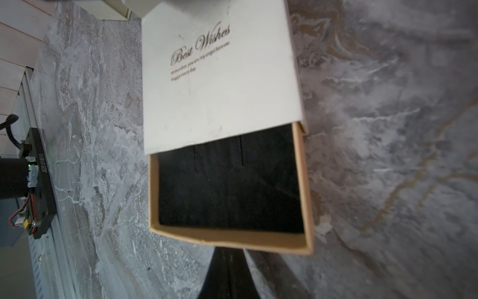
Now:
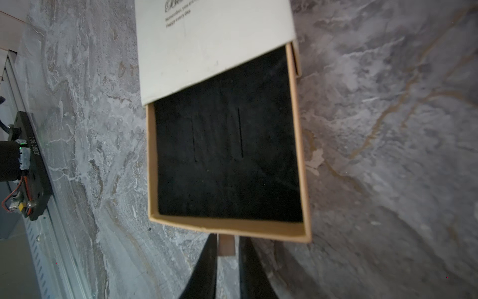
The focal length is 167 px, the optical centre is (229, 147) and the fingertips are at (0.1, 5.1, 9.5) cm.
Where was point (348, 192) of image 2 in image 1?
[358, 268]
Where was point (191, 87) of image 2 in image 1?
[194, 145]
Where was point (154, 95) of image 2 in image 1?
[157, 148]
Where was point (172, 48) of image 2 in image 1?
[176, 102]
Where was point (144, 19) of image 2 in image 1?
[150, 67]
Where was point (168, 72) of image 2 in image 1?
[171, 126]
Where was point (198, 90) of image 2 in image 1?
[201, 146]
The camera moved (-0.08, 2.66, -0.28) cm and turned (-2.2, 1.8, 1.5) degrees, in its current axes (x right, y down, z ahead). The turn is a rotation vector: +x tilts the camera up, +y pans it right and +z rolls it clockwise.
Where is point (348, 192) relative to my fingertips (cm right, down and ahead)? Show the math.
Same point in image 1: (358, 268)
Lens distortion: small
Corrected for the turn = (358, 268) rotated by (2.2, -1.8, -1.5) degrees = (350, 253)
Shift in y = 253 - 192 = 61 px
Pixels from centre = 253 - 147 = 106 px
Depth = (focal length · move down - pixels from centre · move ahead) / shift = (167 · 2.66 - 106 · (-0.28)) / 61 = (444.22 - (-29.68)) / 61 = 473.9 / 61 = 7.8 cm
Right of the camera ≈ 5.5 cm
Down from the camera ≈ 1.9 cm
Offset = (right, down, depth) - fingertips = (5.5, 1.9, 7.8) - (0.1, 5.1, 9.5) = (5.4, -3.2, -1.7) cm
Between the fingers? no
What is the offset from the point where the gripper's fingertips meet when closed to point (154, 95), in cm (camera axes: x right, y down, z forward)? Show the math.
Same point in image 1: (157, 148)
Lens distortion: small, but non-square pixels can throw off triangulation
Depth ≈ 10.2 cm
Right of the camera ≈ -4.6 cm
Down from the camera ≈ -3.0 cm
Offset = (right, down, depth) - fingertips = (-4.6, -3.0, 10.2) - (0.1, 5.1, 9.5) = (-4.7, -8.1, 0.7) cm
Between the fingers? no
